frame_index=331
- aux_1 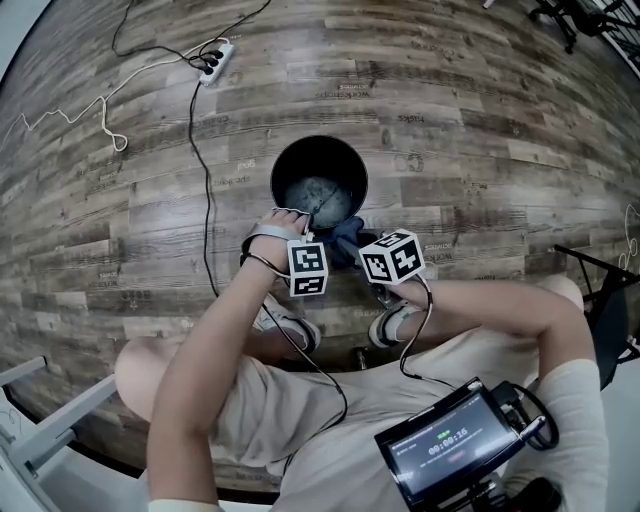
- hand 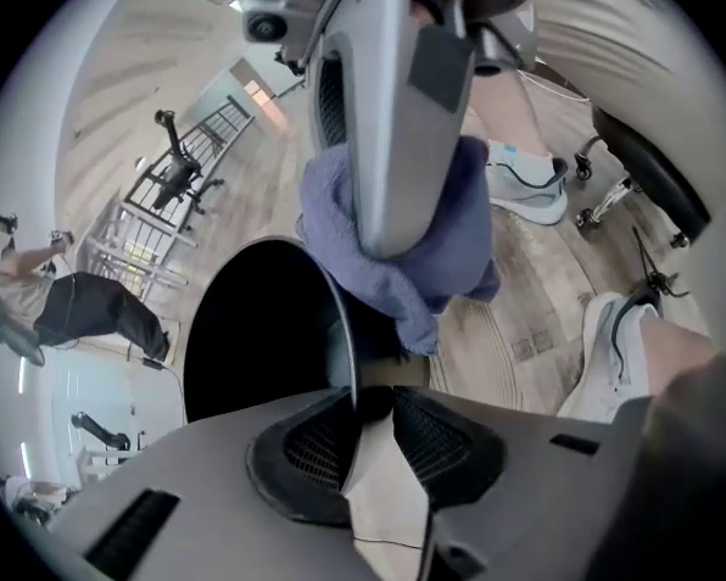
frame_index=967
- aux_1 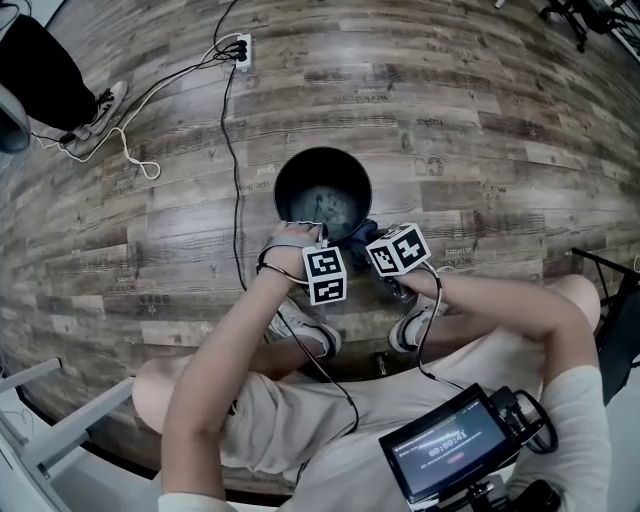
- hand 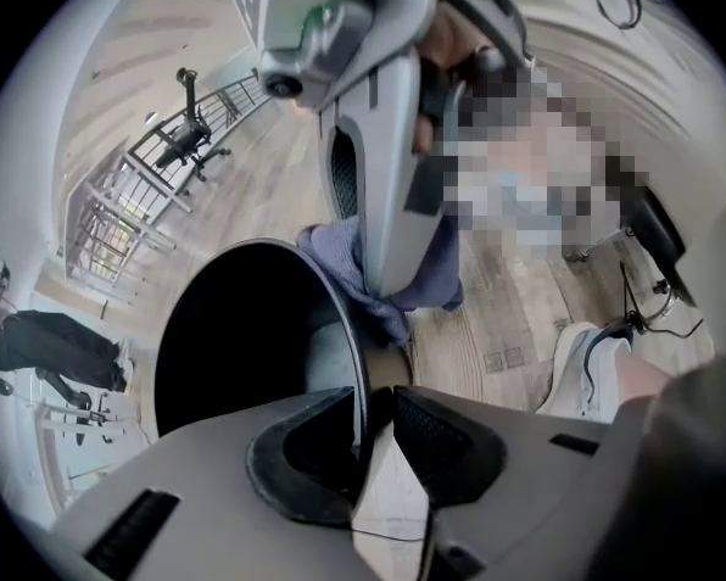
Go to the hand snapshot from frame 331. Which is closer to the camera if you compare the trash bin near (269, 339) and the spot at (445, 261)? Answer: The closer one is the spot at (445, 261).
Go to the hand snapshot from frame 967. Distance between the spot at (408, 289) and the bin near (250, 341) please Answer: About 6.9 inches, straight-line.
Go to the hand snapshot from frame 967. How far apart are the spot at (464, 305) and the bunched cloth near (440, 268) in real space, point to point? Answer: About 8.8 inches apart.
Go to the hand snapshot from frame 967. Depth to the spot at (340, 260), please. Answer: I'd estimate 3.9 inches.
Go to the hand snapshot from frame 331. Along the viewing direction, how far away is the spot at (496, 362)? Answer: About 9.1 inches.
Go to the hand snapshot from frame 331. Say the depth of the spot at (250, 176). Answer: Approximately 42.1 inches.
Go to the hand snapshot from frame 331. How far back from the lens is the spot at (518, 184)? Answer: I'd estimate 9.4 inches.
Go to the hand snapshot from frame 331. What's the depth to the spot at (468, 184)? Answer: Its depth is about 2.9 inches.
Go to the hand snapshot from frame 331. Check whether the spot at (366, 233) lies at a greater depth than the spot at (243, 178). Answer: No.
